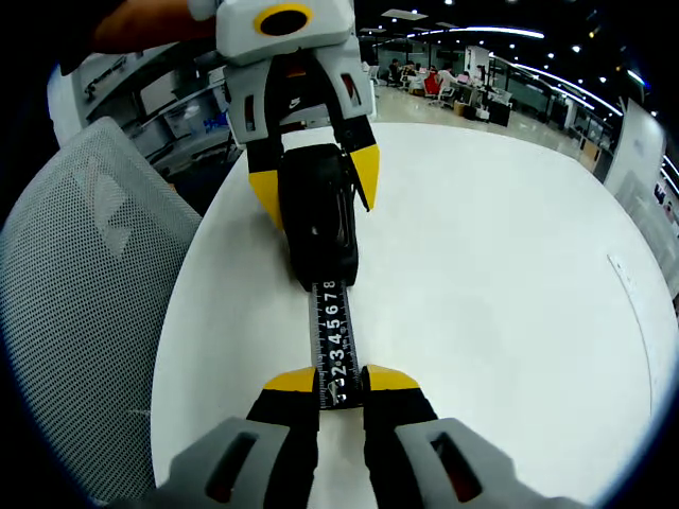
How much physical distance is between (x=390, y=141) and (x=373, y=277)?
0.976ft

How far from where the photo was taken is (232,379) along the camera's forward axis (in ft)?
0.41

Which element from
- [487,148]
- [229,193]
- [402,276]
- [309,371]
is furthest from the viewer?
[487,148]

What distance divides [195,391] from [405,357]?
5.86 inches

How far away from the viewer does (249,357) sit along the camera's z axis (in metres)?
0.13

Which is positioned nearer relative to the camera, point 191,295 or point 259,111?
point 259,111

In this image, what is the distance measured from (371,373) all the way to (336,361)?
0.03 metres

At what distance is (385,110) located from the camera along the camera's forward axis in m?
3.05

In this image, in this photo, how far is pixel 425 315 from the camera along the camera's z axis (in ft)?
0.48

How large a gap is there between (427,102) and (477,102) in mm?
1189

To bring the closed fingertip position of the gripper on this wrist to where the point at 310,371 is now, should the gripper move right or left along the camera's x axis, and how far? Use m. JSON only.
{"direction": "left", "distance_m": 0.019}

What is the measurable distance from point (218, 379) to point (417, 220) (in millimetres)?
220

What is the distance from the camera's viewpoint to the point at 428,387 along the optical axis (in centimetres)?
11.5

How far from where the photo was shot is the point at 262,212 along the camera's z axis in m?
0.23

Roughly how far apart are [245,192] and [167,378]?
240 mm

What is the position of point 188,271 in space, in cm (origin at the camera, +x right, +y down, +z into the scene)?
(-15.5, 0.9, 18.8)

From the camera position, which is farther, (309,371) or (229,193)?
(229,193)

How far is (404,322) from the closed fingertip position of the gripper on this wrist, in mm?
48

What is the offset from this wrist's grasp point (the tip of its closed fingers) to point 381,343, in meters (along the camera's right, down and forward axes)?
(0.021, -0.010, 0.012)

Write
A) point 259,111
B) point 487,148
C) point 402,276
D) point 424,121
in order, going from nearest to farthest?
point 259,111 → point 402,276 → point 487,148 → point 424,121

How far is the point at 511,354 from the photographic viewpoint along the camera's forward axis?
0.12 meters

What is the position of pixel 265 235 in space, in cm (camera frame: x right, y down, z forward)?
(-7.5, -2.7, 20.9)

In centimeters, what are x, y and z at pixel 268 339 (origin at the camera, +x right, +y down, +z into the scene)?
(-5.1, 5.3, 14.3)

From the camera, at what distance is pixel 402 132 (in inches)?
15.32

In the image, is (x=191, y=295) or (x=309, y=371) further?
(x=191, y=295)

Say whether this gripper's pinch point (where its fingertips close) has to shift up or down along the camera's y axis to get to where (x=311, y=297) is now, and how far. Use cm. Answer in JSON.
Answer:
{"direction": "up", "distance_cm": 3.7}

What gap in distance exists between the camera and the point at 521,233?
192 millimetres
